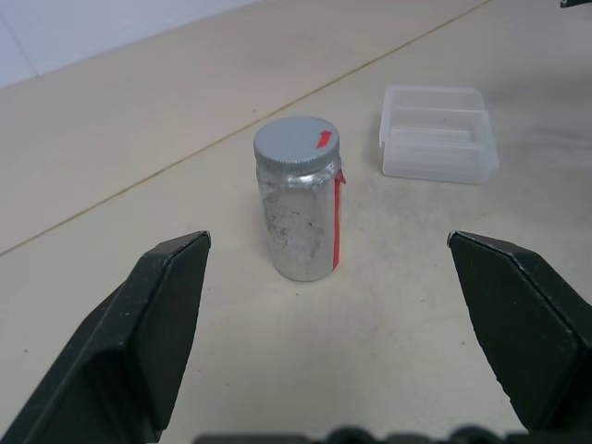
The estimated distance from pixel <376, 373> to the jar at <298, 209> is 10.5 centimetres.
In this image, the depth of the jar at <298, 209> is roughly 21.4 centimetres.
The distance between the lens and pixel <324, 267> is 25.3 centimetres.
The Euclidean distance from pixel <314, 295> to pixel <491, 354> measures 17.4 centimetres.
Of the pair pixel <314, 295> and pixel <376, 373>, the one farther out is pixel <314, 295>.
